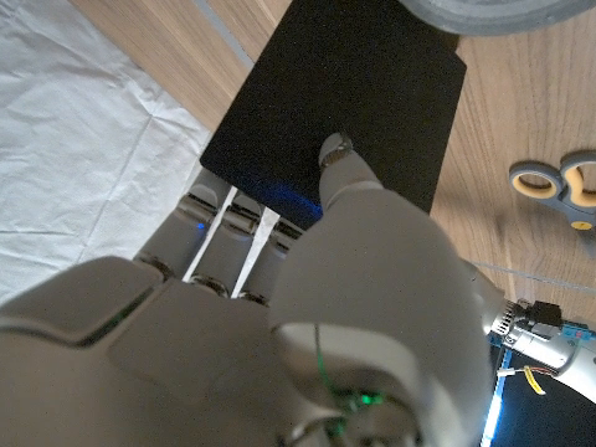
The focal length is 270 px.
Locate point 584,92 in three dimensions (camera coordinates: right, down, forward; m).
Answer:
(0.220, -0.093, 0.219)

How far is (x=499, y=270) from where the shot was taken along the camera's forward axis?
1.823ft

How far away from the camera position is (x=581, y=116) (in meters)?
0.236

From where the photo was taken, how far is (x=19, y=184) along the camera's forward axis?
15.80 inches

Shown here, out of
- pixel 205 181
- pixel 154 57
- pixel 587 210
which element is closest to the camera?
pixel 205 181

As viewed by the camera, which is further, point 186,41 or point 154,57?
point 154,57

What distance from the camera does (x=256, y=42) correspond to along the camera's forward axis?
32.4cm

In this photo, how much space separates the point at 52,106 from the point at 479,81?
0.561m

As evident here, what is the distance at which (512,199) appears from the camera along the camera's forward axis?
359 mm

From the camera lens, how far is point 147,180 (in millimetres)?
528

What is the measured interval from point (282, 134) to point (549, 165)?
12.18 inches

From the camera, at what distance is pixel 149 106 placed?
51.5 cm

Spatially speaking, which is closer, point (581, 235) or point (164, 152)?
point (581, 235)

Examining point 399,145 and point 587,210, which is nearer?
point 399,145

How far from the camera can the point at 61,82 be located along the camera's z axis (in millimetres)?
418

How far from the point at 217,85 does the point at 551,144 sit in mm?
424

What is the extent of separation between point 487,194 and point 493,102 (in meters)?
0.150

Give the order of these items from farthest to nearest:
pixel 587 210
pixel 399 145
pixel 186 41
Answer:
pixel 186 41, pixel 587 210, pixel 399 145

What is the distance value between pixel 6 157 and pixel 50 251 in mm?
141

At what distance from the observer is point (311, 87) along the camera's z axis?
144 mm

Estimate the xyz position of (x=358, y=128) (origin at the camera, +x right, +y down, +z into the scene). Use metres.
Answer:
(0.032, -0.048, 0.151)

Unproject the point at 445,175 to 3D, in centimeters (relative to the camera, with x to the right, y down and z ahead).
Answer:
(19.9, -6.0, 37.9)

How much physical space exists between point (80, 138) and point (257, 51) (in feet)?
1.092
